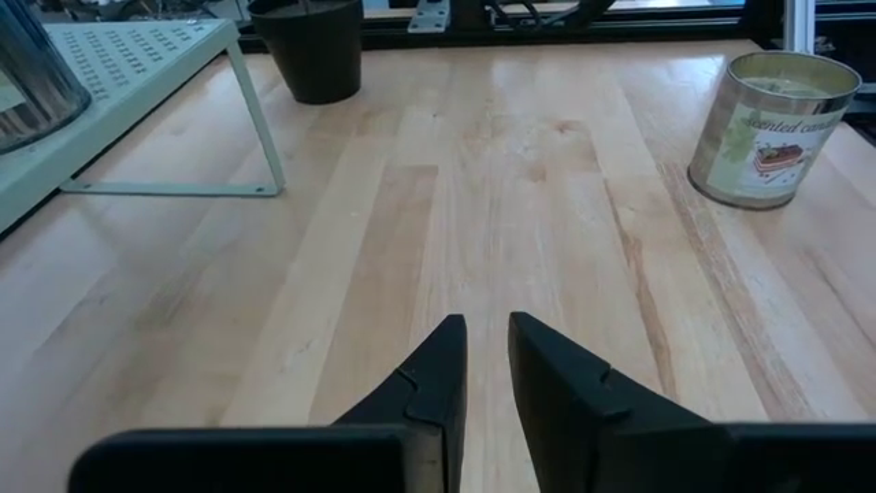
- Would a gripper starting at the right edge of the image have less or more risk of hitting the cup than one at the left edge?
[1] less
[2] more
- [2] more
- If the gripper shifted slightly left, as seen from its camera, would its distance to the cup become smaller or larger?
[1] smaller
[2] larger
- [2] larger
